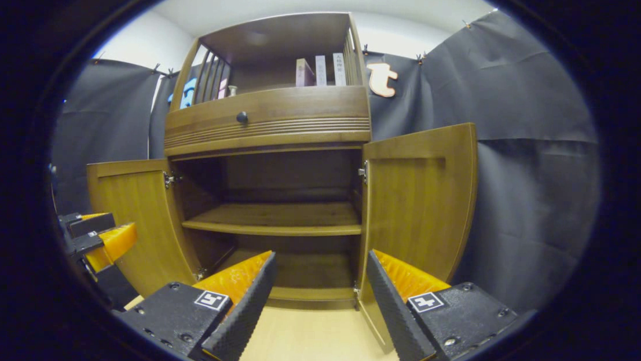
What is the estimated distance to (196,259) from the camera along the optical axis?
1.601 feet

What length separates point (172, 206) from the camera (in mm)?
417

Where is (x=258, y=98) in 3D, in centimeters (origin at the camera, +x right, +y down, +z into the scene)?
(-15.1, -22.5, 39.0)

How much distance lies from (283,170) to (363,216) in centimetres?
47.1

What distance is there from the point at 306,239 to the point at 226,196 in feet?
1.439

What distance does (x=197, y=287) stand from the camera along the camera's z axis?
0.246 feet

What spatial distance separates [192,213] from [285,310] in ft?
1.651

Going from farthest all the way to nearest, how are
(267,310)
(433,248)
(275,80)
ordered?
(275,80) → (267,310) → (433,248)

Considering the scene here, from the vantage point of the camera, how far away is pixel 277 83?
78.6 centimetres

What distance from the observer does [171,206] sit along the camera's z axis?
411 millimetres

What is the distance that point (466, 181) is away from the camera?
0.129m

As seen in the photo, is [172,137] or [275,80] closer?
[172,137]

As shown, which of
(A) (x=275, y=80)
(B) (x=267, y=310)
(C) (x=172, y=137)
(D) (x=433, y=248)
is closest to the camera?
(D) (x=433, y=248)

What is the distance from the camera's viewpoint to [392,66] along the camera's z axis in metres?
0.895

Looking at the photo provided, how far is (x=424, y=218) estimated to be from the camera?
0.195 metres

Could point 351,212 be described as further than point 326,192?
No

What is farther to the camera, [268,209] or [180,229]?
[268,209]

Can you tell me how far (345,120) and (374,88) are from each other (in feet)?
2.375

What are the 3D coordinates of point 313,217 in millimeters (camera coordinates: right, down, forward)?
(-21, 123, 538)

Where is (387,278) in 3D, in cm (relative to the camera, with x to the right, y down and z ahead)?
(4.4, 7.3, 10.0)

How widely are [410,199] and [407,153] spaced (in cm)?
7.0

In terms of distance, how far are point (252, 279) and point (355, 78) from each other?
1.766ft

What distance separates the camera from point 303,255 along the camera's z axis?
77.8 cm
